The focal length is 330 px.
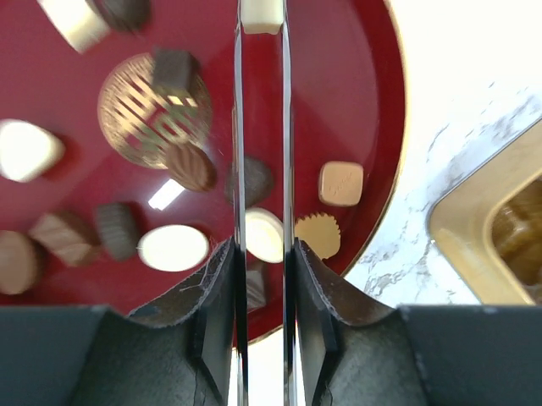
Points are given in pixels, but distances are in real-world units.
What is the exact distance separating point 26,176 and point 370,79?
21.6 centimetres

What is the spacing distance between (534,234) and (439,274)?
5.8cm

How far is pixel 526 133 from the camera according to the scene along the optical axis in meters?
0.207

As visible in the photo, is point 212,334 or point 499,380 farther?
point 212,334

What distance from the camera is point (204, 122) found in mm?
209

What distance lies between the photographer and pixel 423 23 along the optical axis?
0.692ft

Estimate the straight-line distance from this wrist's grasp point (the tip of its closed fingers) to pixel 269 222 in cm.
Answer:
4.9

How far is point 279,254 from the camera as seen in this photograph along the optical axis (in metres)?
0.199

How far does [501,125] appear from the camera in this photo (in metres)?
0.211

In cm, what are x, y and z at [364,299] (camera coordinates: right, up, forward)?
(2.4, -2.4, 8.4)

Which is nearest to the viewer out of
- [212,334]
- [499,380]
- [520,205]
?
[499,380]

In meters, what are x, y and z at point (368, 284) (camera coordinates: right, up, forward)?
(0.064, -0.052, 0.213)

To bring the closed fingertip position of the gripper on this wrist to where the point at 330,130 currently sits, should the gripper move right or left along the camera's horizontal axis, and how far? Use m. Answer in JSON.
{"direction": "right", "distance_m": 0.040}

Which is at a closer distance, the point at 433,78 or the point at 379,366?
the point at 379,366

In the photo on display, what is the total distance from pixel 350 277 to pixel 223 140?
0.119 m

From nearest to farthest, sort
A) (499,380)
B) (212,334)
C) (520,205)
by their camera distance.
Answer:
(499,380), (212,334), (520,205)

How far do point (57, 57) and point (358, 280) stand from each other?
0.790 feet

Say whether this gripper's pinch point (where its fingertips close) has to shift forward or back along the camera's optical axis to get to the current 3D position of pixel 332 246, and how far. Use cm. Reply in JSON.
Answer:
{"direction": "forward", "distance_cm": 4.2}

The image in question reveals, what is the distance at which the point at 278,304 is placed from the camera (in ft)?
0.663

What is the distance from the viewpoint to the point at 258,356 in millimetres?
214

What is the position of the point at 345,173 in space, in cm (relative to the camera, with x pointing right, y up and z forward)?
(4.5, 1.8, 19.9)

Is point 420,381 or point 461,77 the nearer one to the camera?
point 420,381

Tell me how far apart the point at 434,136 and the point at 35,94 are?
25.7 cm

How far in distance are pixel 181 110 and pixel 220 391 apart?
17.1cm

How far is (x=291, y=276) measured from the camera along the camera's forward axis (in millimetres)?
133

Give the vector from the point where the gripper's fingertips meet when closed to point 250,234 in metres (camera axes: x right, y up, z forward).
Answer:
(-0.009, 0.002, 0.048)

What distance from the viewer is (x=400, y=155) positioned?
0.185 m
